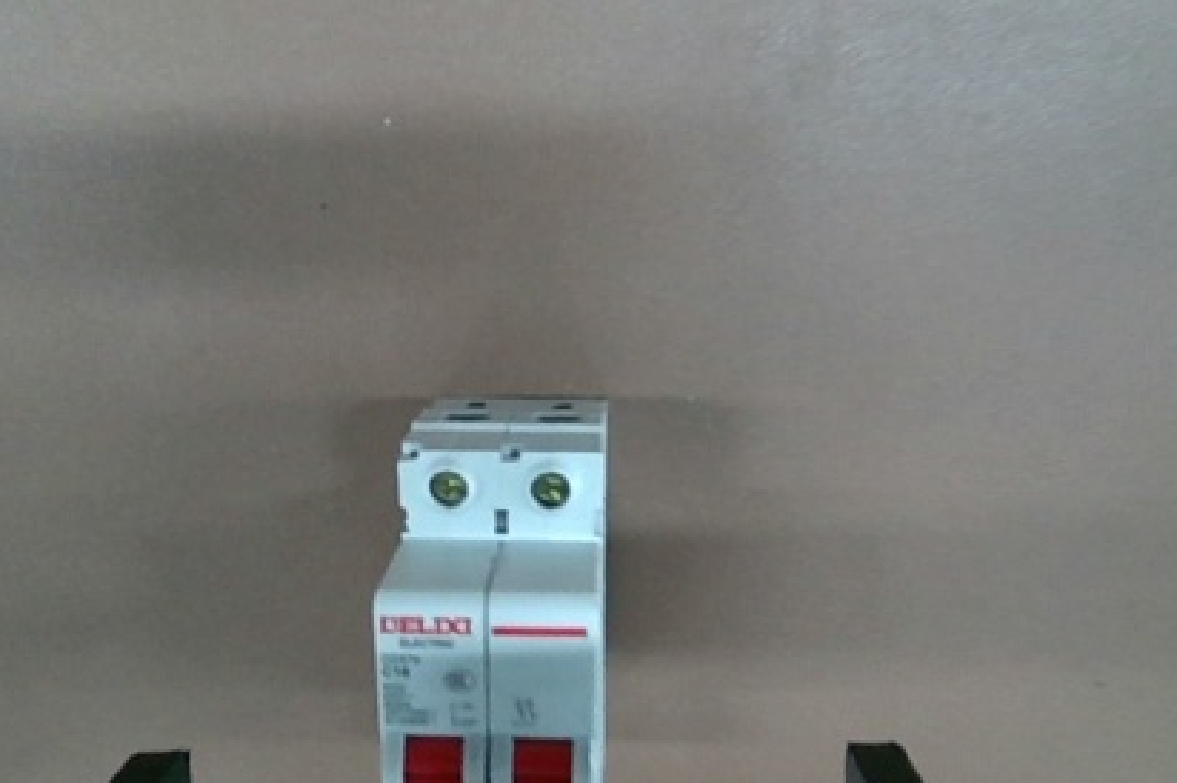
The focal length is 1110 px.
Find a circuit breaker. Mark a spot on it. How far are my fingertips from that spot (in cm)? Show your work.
Where the fingertips would meet: pixel (519, 767), depth ~ 16.4 cm
Circuit breaker: pixel (492, 632), depth ~ 17.9 cm
Ahead = object depth - fingertip depth = 17.9 - 16.4 = 1.5 cm
Right of the fingertips ~ -0.5 cm
Down from the fingertips ~ -1.6 cm
Straight-line distance = sqrt(ahead**2 + right**2 + down**2) = sqrt(1.5**2 + (-0.5)**2 + (-1.6)**2) = 2.2 cm
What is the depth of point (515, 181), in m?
0.221
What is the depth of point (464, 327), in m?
0.229
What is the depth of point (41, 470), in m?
0.240
